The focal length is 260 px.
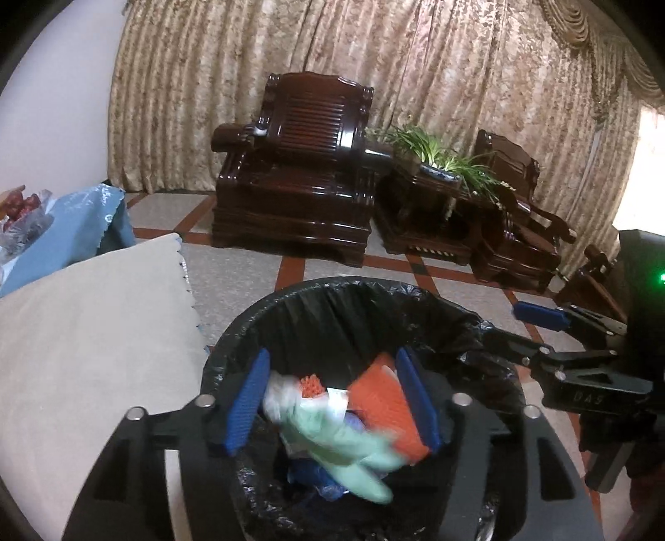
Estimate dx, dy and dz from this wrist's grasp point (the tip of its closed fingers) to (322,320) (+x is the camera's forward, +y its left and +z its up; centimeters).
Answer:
(19.5, 1.3, -1.2)

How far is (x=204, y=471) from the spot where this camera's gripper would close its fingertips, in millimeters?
92

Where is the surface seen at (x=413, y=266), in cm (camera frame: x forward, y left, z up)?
(142.1, -46.5, 9.7)

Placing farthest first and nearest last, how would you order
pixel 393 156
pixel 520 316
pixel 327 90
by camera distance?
pixel 327 90
pixel 393 156
pixel 520 316

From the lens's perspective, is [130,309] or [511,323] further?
[511,323]

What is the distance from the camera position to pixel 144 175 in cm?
159.7

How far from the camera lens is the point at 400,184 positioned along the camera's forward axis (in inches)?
53.88

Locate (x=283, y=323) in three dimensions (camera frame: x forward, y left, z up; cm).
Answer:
(29.2, 5.7, -4.7)

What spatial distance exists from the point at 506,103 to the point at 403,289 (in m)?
2.167

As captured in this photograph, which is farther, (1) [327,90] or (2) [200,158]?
(2) [200,158]

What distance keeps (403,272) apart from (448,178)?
0.622 m

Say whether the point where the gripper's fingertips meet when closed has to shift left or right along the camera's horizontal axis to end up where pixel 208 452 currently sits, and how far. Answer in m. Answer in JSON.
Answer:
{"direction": "left", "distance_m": 0.034}

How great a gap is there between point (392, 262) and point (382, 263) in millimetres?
73

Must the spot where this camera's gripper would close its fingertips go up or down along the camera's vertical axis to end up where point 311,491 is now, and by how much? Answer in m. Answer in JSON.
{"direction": "down", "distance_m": 0.147}

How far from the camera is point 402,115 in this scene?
1.439 m

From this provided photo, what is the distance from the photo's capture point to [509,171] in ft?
4.954

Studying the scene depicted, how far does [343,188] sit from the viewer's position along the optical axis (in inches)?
47.10

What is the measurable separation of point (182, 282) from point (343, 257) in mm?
1030

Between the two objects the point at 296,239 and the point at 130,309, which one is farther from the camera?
the point at 296,239

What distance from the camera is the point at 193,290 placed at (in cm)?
96.6

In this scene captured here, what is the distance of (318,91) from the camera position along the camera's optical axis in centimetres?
129.4

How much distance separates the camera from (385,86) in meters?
1.360

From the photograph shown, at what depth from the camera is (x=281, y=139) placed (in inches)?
55.68

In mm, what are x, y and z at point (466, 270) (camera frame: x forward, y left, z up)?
(1535, -896, 87)

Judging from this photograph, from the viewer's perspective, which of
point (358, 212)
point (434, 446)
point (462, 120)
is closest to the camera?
point (434, 446)

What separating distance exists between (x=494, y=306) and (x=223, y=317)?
1.413 metres

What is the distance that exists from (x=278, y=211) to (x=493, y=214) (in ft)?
4.214
